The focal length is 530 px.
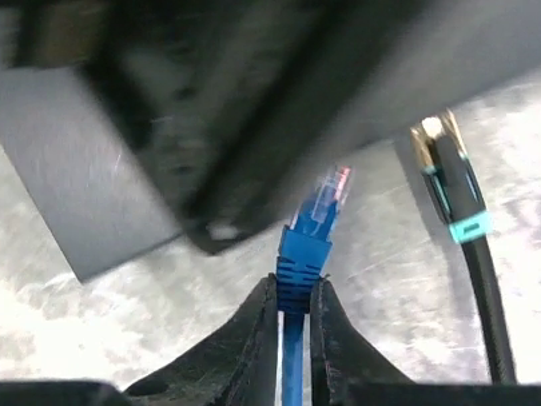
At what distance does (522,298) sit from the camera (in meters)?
0.159

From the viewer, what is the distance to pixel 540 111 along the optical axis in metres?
0.149

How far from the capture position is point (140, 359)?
17.1 centimetres

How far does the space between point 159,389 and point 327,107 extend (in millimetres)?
49

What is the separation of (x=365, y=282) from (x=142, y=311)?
0.071 meters

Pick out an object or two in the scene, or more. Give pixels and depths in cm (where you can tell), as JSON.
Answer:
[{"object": "switch", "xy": [490, 30], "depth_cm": 12.4}, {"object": "black cable", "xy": [490, 310]}, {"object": "blue plug", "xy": [314, 227], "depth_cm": 13.7}]

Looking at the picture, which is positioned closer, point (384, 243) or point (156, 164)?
point (156, 164)

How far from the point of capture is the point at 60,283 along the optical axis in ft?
0.552

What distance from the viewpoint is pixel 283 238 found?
137mm

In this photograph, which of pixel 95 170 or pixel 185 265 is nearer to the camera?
pixel 95 170

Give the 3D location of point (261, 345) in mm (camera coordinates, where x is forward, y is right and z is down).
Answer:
(98, -2, 27)

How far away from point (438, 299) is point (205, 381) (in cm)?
10.4

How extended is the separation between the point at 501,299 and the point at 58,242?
131 millimetres

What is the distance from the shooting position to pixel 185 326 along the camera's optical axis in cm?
16.8

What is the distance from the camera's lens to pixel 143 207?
0.137m

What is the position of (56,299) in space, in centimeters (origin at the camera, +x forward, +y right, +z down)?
(16.9, -6.7, 3.1)

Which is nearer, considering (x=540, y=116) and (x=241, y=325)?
(x=241, y=325)

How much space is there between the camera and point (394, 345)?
164mm
